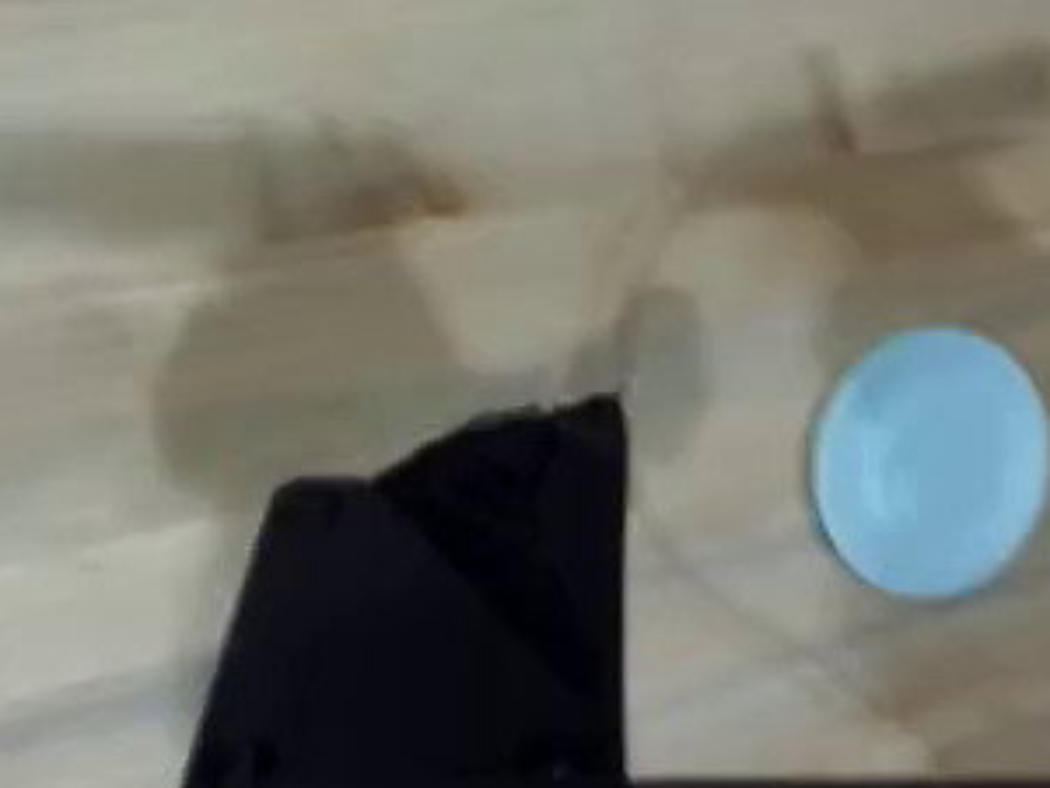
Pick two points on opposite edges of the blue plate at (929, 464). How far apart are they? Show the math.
True span ≈ 11.2 cm
Edges: (932, 330), (932, 597)
Span in the image = 597 - 330 = 267 px
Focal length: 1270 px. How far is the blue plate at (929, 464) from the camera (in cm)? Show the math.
Distance from the camera = focal length · true span / span in the image = 1270 · 11.2 / 267 = 53.3 cm
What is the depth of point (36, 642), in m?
0.424
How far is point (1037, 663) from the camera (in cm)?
56.9
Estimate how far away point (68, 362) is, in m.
0.424
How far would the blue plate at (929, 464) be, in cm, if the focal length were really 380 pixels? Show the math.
Distance from the camera = focal length · true span / span in the image = 380 · 11.2 / 267 = 15.9 cm
